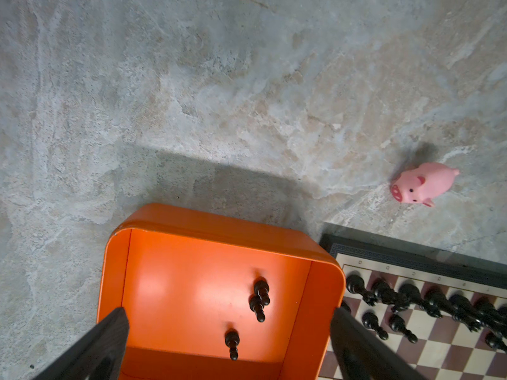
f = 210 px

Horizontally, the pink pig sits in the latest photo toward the right.
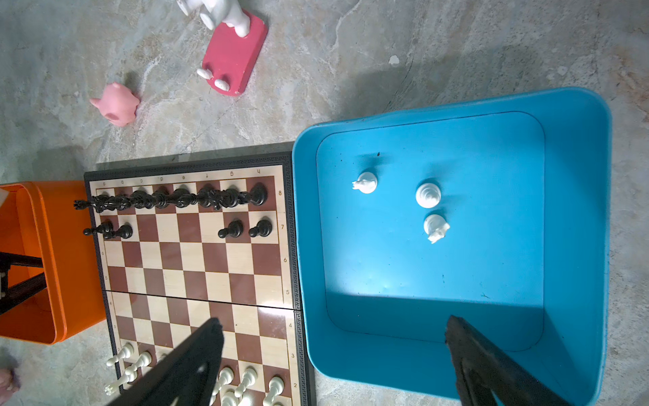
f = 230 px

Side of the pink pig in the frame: left.
